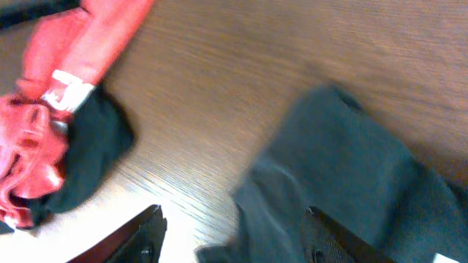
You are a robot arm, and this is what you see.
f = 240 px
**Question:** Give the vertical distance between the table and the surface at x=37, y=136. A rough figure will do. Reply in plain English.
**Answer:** It's 47 mm up.

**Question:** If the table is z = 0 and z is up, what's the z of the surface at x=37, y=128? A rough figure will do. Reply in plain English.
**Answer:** Its height is 49 mm.

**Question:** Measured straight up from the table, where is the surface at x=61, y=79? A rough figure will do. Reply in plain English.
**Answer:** It's 30 mm up.

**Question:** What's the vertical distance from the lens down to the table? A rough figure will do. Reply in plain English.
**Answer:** The camera is at 208 mm.

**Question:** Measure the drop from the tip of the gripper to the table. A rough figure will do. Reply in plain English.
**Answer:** The tips are 120 mm up.

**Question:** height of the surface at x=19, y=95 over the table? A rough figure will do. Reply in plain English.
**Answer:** Its height is 49 mm.

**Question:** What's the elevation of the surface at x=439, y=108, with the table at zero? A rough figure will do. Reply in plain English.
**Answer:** It's 0 mm up.

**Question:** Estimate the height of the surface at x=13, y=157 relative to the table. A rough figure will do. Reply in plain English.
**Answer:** It's 45 mm up.

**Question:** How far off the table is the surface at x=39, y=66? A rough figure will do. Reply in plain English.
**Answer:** Its height is 43 mm.

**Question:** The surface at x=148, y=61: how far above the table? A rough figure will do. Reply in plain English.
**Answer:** It's 0 mm up.

